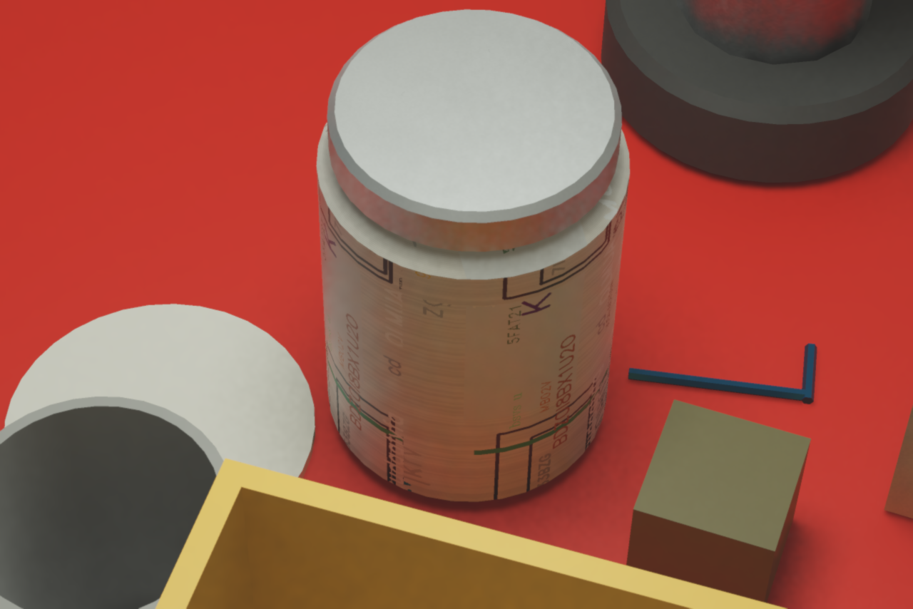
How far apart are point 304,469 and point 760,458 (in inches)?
5.26

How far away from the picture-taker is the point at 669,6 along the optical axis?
75.1 cm

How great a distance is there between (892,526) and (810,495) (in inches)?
0.98

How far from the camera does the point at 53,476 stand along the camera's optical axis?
59.1 cm

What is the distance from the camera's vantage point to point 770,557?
24.26 inches

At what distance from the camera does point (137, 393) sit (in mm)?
688

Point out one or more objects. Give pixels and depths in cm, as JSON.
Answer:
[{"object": "hex key", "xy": [740, 386], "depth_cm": 69.3}, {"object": "block", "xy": [717, 501], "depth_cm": 62.3}]

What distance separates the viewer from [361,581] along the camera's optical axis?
1.778ft

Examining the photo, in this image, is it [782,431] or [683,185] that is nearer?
[782,431]

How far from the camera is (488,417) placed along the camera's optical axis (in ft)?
2.073

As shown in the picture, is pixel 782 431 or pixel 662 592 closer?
pixel 662 592

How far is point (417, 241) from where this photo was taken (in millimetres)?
584

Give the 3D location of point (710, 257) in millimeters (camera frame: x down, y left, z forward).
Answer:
(-15, -80, 730)

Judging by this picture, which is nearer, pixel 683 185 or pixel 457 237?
pixel 457 237

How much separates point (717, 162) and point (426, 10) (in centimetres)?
12.3

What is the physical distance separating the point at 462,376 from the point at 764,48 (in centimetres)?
17.9

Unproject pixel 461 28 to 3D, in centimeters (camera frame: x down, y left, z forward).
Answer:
(-7.3, -0.1, 61.5)

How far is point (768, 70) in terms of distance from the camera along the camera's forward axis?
73.3 cm
